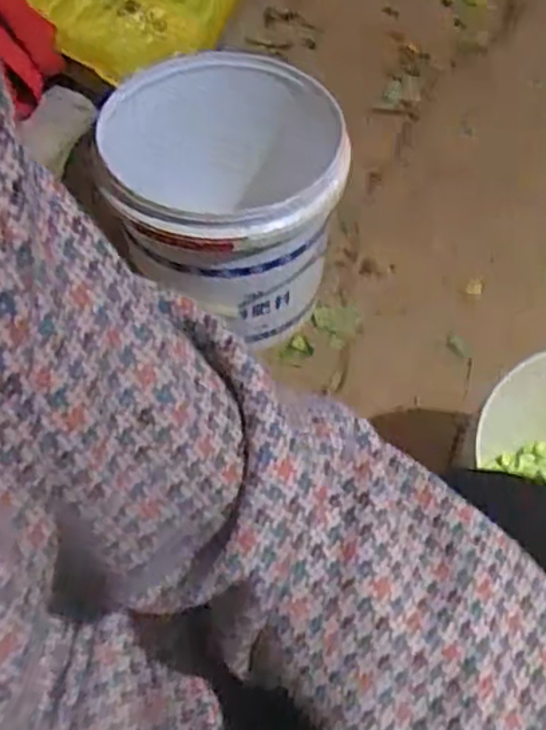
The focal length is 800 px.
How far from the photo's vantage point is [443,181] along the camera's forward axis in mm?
1233

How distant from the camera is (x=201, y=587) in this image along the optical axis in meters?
0.326

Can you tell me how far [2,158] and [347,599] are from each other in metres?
0.223

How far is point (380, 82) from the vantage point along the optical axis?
4.104 feet

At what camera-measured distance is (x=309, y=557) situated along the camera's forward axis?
341 mm

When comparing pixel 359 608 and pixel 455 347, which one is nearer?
pixel 359 608

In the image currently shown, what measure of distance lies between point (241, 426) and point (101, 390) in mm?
75

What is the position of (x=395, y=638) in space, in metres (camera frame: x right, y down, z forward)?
(0.050, 0.110, 0.327)

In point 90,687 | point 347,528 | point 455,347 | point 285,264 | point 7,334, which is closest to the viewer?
point 7,334

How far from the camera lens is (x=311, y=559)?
0.340 metres

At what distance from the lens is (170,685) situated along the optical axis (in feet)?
1.363

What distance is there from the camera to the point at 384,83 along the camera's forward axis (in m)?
1.250

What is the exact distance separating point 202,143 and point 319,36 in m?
0.418

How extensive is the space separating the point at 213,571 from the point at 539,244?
1011 mm

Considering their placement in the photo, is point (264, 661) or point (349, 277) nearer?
point (264, 661)

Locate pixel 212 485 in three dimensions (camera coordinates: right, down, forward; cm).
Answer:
(-2.3, 4.6, 31.4)

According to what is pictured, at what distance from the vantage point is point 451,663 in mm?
330

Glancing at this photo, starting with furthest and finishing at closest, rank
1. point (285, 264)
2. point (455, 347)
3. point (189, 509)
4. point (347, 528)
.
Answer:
point (455, 347) → point (285, 264) → point (347, 528) → point (189, 509)

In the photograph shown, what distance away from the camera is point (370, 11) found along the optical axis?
1.383 metres

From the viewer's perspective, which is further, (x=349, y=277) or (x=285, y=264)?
(x=349, y=277)

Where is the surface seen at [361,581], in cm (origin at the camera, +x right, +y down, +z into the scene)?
(3.7, 8.9, 33.4)

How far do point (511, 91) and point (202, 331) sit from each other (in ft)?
3.477

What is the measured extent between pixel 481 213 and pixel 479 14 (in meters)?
0.393
